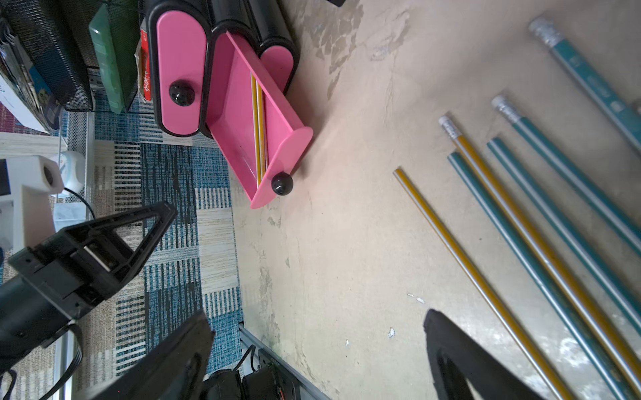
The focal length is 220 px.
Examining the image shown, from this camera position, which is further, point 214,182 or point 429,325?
point 214,182

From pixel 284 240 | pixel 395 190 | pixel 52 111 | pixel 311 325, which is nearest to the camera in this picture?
pixel 395 190

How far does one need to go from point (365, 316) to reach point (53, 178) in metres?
0.34

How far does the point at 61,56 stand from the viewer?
0.43m

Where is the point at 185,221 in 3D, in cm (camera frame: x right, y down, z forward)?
(-42.5, 7.1, 73.2)

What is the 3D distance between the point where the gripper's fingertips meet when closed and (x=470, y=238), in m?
0.13

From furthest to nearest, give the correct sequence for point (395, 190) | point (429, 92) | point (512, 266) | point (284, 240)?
1. point (284, 240)
2. point (395, 190)
3. point (429, 92)
4. point (512, 266)

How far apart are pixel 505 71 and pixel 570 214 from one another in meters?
0.09

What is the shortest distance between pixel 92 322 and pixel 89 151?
416mm

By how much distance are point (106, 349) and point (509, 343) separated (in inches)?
33.14

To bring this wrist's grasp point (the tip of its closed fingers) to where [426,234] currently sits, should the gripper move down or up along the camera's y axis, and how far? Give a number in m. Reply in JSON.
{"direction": "up", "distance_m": 0.023}

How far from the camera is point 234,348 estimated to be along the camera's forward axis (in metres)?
0.73

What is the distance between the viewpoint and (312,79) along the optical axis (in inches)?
12.47

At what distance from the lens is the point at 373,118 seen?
228 millimetres

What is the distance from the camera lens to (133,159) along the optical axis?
2.279 ft

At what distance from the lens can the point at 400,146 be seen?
8.03 inches

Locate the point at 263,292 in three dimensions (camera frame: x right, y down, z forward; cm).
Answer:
(-12.2, 20.5, 52.4)

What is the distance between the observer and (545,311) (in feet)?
0.43

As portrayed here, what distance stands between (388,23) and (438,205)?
162mm

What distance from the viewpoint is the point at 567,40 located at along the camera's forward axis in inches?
4.54

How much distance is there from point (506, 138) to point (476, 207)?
45 mm

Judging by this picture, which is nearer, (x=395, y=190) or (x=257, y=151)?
(x=395, y=190)

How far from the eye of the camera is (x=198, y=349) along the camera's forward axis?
8.7 cm

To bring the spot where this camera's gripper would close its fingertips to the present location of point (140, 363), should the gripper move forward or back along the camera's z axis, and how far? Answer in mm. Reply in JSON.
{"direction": "back", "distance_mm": 26}

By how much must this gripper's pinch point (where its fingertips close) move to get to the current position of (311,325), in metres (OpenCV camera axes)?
(-0.008, 0.134, 0.254)

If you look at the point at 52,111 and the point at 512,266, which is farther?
the point at 52,111

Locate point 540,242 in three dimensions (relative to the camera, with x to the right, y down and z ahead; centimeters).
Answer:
(12.6, 2.3, 12.7)
